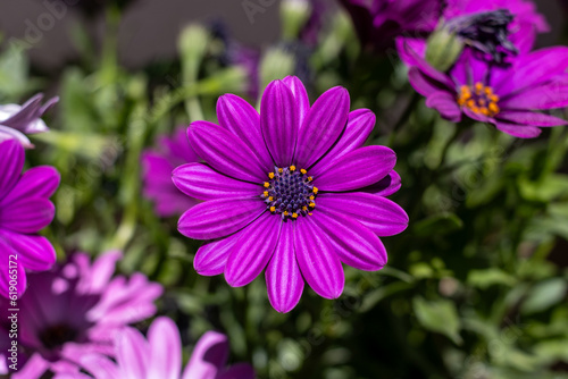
Could you tell me the width of the purple petal located at column 284, row 272?
~0.8 cm
Determine the length of the purple petal located at column 284, row 272.
~2.2 cm
Between the purple petal located at column 284, row 272 and the orange flower center located at column 478, row 99, which is nearer the lens?
the purple petal
How wide is the flower center disc located at column 290, row 192, so I know how far to open the claw?
~1.4 cm
Check the length of the orange flower center located at column 478, row 99.
~1.2 cm
How wide is the purple daisy flower located at column 290, row 193 from the gripper's point of view?
~5.7 cm
